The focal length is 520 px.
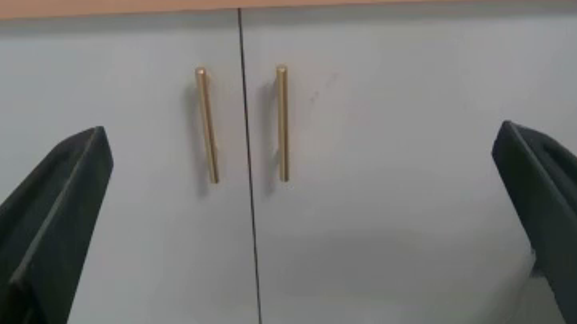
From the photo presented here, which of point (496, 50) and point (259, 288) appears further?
point (259, 288)

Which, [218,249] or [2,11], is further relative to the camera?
[218,249]

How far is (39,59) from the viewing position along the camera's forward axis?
1.681ft

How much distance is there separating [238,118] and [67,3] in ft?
0.690

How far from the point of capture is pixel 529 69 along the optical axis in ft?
1.865

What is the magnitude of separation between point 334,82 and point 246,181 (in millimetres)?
171

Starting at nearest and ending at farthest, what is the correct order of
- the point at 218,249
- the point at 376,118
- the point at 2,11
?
the point at 2,11
the point at 376,118
the point at 218,249

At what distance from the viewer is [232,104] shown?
0.570 meters

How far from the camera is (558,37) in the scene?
0.545 metres

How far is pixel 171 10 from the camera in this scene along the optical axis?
48.6 cm

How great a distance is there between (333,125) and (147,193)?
246 mm

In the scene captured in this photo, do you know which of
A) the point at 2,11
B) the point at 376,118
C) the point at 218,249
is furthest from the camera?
the point at 218,249

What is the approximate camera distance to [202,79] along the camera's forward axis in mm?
519

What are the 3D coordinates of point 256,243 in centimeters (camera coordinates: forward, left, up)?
(71.9, 4.7, -11.4)

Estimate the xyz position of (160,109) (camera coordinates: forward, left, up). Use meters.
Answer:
(0.564, 0.142, 0.058)

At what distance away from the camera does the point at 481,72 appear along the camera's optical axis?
56.6 centimetres

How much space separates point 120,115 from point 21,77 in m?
0.107

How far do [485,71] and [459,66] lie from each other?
0.031 metres

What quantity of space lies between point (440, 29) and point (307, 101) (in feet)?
0.509

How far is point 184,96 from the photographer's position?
55.6 cm

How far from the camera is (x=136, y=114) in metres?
0.566

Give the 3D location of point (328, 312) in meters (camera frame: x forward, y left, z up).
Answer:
(0.839, -0.062, -0.244)

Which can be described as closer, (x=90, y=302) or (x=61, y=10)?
(x=61, y=10)
